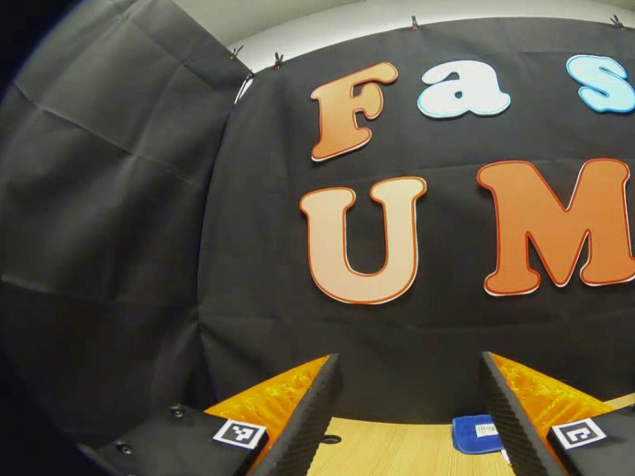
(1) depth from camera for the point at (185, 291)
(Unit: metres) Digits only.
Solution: 0.748
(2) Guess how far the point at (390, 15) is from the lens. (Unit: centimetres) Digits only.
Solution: 82.6
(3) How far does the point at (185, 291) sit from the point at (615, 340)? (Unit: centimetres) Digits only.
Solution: 107.0
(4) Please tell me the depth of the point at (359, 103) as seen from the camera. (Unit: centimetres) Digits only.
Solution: 72.3
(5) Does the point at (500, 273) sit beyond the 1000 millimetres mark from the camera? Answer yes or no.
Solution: no
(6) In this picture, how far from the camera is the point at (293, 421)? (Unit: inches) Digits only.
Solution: 3.3
